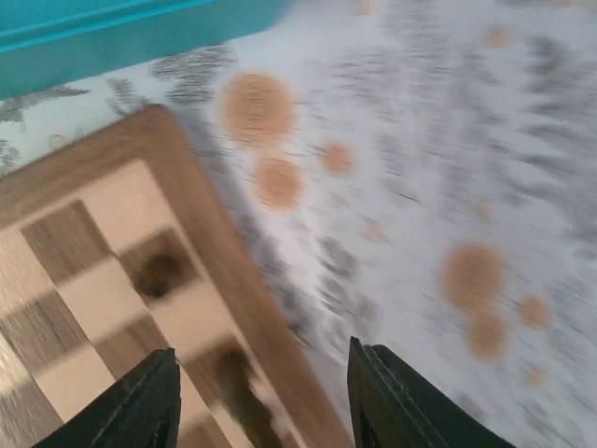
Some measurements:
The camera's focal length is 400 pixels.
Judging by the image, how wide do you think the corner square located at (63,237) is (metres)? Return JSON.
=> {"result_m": 0.029}
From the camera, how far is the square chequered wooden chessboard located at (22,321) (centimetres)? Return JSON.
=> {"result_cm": 18.1}
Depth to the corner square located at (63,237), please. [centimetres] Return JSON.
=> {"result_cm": 18.3}
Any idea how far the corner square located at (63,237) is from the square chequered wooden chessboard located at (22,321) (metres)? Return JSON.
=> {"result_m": 0.042}
